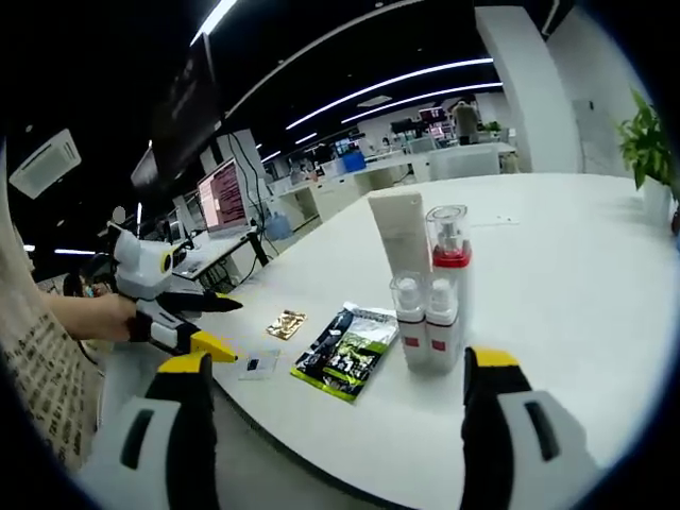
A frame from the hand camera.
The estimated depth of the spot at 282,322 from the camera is 401 millimeters.
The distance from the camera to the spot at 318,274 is 531 millimeters.
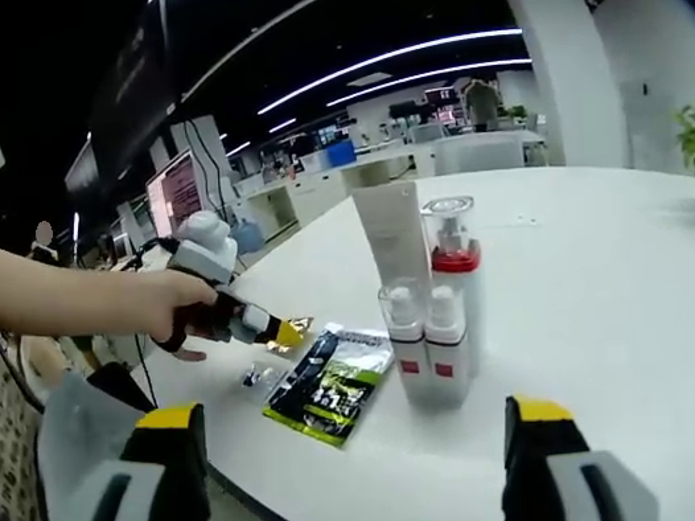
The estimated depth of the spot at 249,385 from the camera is 319 millimeters.
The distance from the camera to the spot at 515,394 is 193 millimeters.
